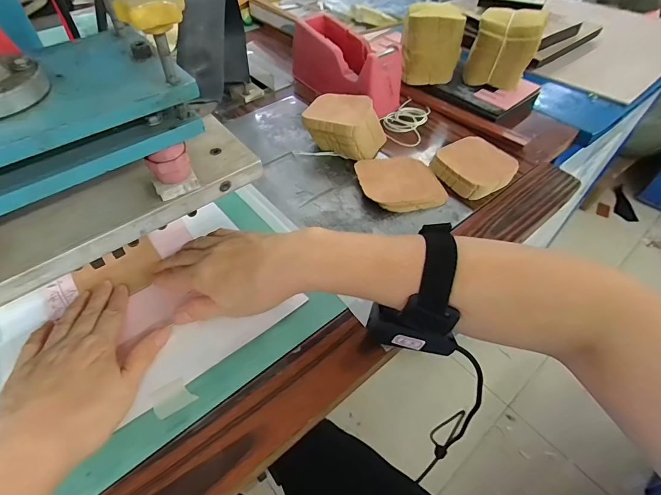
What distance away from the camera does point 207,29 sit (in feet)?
1.382

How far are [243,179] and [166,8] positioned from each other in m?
0.150

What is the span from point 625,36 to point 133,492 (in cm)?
95.1

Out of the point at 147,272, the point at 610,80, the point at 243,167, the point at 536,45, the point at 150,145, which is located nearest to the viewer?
the point at 150,145

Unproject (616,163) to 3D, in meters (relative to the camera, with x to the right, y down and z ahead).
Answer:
(1.179, -0.353, 1.616)

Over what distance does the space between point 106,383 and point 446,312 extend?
9.73 inches

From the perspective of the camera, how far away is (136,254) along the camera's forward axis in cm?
38.5

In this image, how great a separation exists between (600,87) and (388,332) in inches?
31.82

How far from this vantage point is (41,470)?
20.6cm

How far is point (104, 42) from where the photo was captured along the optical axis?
10.36 inches

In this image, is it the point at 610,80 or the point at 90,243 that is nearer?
the point at 90,243

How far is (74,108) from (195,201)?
0.365 feet

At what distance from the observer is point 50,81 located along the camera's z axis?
0.230m

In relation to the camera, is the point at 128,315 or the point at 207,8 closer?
the point at 128,315

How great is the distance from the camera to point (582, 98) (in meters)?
0.602

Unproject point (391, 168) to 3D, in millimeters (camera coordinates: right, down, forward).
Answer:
(75, -100, 467)

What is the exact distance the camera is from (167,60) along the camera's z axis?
0.226 meters

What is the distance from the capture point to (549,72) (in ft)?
3.055

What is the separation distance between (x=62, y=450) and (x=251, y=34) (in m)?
0.813

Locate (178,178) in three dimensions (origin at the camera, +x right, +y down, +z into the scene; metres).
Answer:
(-0.120, -0.055, 0.282)

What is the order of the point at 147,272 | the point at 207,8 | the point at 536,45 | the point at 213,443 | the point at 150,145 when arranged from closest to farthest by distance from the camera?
the point at 150,145
the point at 213,443
the point at 147,272
the point at 207,8
the point at 536,45

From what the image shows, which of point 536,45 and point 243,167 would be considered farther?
point 536,45

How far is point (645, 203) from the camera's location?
1763 millimetres
